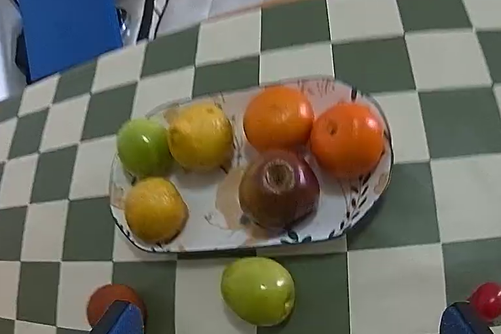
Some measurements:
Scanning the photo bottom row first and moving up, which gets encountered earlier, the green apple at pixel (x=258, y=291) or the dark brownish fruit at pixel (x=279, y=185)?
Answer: the green apple
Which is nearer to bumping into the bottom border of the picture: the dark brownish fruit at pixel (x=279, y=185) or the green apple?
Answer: the green apple
